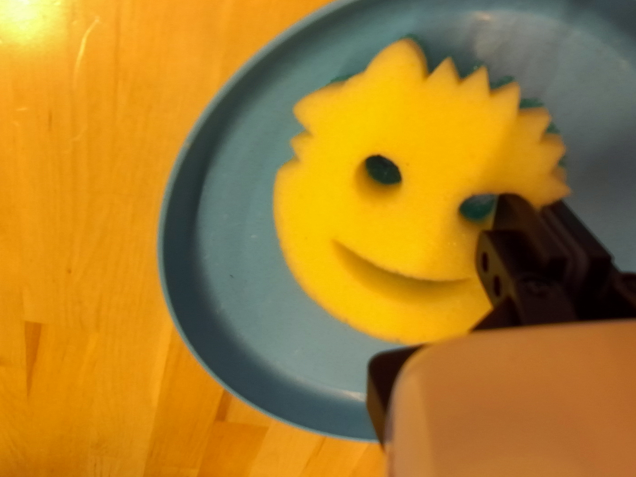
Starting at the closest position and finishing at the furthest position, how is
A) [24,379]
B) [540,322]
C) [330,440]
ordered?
[540,322]
[24,379]
[330,440]

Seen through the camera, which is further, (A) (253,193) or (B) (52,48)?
(A) (253,193)

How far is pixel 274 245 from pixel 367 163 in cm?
7.1

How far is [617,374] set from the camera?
6.9cm

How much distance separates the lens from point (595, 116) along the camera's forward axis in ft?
0.615

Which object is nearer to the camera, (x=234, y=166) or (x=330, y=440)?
(x=234, y=166)

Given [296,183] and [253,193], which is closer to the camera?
[296,183]

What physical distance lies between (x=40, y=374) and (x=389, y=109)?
0.790 feet

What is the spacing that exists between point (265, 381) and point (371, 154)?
0.157m

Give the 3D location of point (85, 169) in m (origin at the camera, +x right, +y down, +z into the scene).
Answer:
(-0.095, -0.028, 0.196)

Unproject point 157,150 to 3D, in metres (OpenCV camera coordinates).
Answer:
(-0.064, -0.036, 0.192)

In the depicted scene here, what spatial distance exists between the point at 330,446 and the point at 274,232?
18.3cm

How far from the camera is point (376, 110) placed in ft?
0.478

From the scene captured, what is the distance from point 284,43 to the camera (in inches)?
5.89

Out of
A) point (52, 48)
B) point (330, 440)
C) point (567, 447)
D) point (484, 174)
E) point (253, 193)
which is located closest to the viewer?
point (567, 447)

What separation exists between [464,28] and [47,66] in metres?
0.150

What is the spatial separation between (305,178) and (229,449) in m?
0.232

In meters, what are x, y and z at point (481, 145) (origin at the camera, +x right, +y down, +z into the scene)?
(0.051, -0.029, 0.143)

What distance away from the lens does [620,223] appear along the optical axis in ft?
0.720

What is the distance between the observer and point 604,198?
211 millimetres

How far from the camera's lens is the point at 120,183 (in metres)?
0.200

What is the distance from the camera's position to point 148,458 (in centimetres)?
31.6

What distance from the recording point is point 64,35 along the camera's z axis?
6.55 inches
